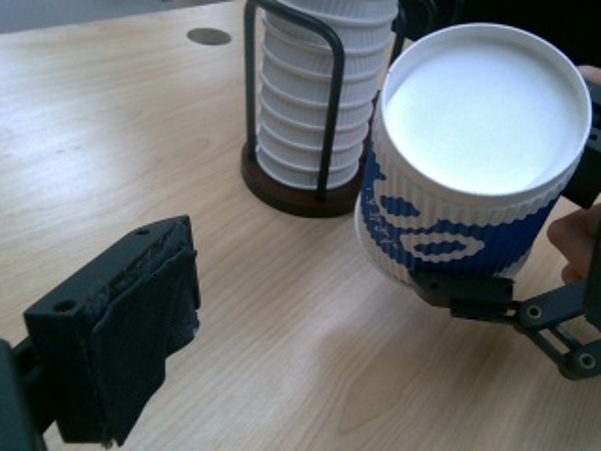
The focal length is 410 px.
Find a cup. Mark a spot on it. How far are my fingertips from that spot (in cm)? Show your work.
Where the fingertips would meet: pixel (384, 252), depth ≈ 11.4 cm
Cup: pixel (483, 117), depth ≈ 12.0 cm
Ahead = object depth - fingertip depth = 12.0 - 11.4 = 0.6 cm
Right of the fingertips ≈ 3.0 cm
Down from the fingertips ≈ -4.0 cm
Straight-line distance = sqrt(ahead^2 + right^2 + down^2) = sqrt(0.6^2 + 3.0^2 + (-4.0)^2) = 5.0 cm
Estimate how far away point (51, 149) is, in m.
0.290
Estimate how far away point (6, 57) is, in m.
0.362
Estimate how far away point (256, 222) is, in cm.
27.6
